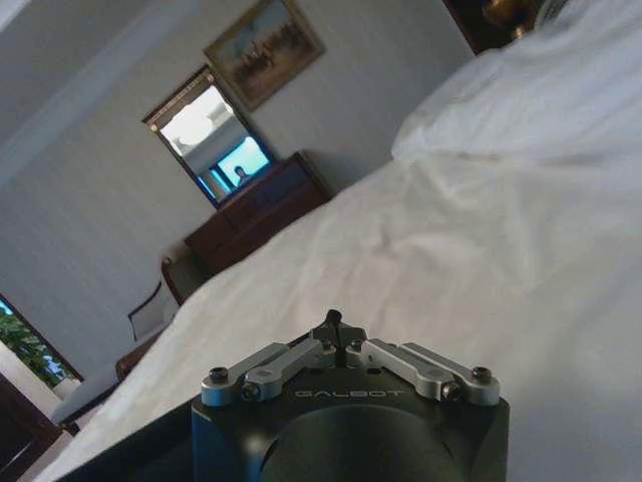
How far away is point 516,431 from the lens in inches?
8.05

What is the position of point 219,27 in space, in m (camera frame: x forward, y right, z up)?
(3.145, -0.783, 1.748)

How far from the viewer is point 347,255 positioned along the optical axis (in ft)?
2.096

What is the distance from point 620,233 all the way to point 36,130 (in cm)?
423.5

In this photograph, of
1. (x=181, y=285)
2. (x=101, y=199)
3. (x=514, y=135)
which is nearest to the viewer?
(x=514, y=135)

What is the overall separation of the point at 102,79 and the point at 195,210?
1318 mm

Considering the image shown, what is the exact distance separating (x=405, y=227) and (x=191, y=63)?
3.234m

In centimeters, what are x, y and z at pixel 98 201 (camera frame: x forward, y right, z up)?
(357.1, -198.7, 39.6)

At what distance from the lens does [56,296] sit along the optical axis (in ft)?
12.626

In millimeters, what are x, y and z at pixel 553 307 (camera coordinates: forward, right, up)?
(267, 161, -43)

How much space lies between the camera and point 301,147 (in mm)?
3361

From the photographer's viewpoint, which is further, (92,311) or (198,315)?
(92,311)

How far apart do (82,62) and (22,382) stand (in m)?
3.563

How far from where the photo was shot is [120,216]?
3.599 meters

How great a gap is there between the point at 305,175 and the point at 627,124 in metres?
2.662

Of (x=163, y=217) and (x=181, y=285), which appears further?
(x=163, y=217)

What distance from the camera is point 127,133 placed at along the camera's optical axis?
3.398 meters

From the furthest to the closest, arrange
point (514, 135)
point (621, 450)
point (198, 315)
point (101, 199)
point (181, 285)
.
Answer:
point (101, 199), point (181, 285), point (198, 315), point (514, 135), point (621, 450)

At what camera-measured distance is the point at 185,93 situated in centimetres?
325.0

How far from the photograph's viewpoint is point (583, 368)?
0.683ft

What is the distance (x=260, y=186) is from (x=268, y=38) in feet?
4.038

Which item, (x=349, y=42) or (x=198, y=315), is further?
(x=349, y=42)

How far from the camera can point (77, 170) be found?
350.7cm
